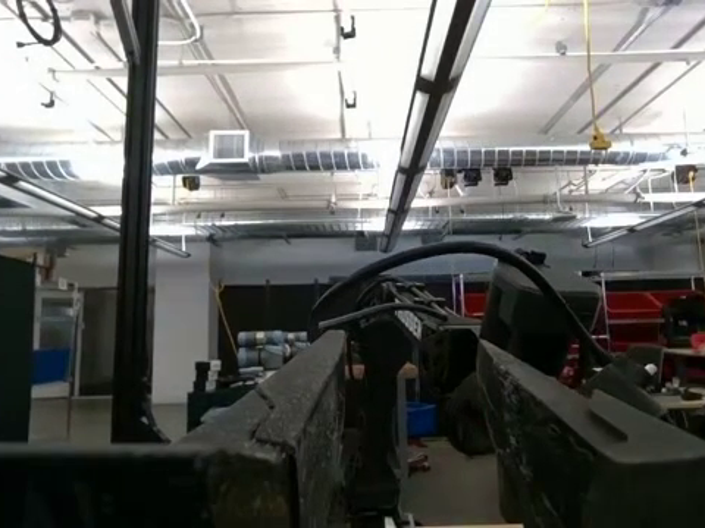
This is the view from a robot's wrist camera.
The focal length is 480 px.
pixel <226, 247> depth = 5.1 m
d(pixel <210, 338>, pixel <364, 104>) = 2.7 m
pixel <364, 104> distance to camera = 3.5 m
shallower of pixel <501, 79> and pixel <384, 493> = pixel <384, 493>
